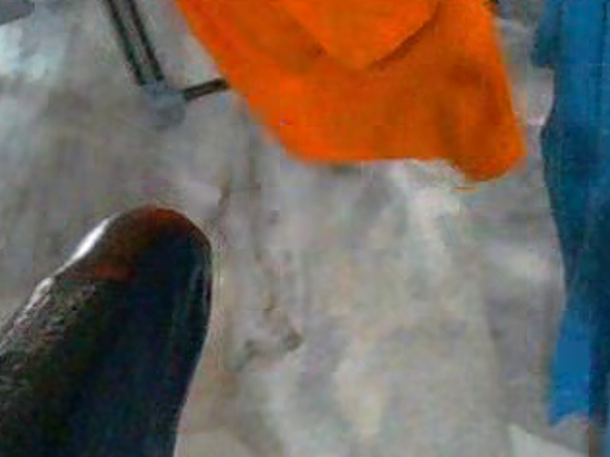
> How far back from the lens is the spot at (358, 299)?
The range from the camera to the spot at (358, 299) is 0.920 m.
> Find the depth of the spot at (37, 135).
The camera is separated from the spot at (37, 135) by 1.185 m.
> Straight-line distance, the spot at (358, 299) to the spot at (4, 93)?
The vector from the spot at (358, 299) to the spot at (4, 93) has a length of 0.681 m.
> how about the spot at (186, 361), is it farther than 0.12 m from the camera
(Y/N)
N
> what depth is the spot at (4, 93) at
Looking through the camera, the spot at (4, 93) is about 1.260 m away.
